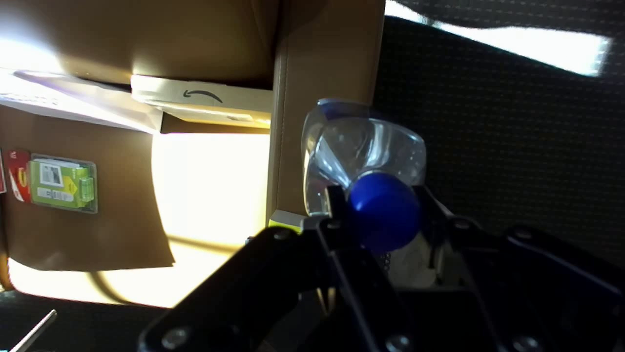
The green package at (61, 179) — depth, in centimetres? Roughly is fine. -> ~63 cm.
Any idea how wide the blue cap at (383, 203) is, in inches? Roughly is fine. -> ~1 in.
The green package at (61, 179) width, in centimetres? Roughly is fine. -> ~12 cm.
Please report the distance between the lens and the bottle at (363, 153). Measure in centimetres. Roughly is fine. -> ~18 cm.
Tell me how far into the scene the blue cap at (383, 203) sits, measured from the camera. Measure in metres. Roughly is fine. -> ~0.15 m.
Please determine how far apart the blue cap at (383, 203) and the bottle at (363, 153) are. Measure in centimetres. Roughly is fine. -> ~4 cm.
